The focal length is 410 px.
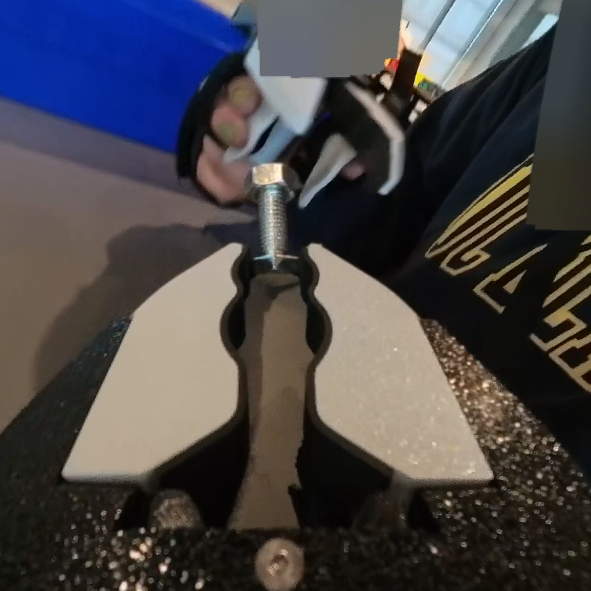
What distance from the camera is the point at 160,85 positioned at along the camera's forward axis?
0.317 meters

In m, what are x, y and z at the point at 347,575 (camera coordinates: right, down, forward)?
(0.006, 0.033, 0.051)

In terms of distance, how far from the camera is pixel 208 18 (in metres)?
0.459

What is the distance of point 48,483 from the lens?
62mm

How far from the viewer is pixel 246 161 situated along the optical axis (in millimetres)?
223

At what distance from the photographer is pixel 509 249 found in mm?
231

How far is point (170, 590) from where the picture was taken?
4.8 cm

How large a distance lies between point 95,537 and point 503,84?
1.216 ft

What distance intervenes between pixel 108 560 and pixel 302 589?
0.024 meters

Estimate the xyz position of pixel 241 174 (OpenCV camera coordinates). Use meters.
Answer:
(-0.032, -0.070, 0.229)

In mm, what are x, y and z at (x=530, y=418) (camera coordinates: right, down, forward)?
(41, 21, 76)

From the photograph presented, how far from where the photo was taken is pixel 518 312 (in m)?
0.215

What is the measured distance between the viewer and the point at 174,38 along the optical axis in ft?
0.962

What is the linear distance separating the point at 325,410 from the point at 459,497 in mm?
24

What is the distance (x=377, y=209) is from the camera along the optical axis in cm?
34.5
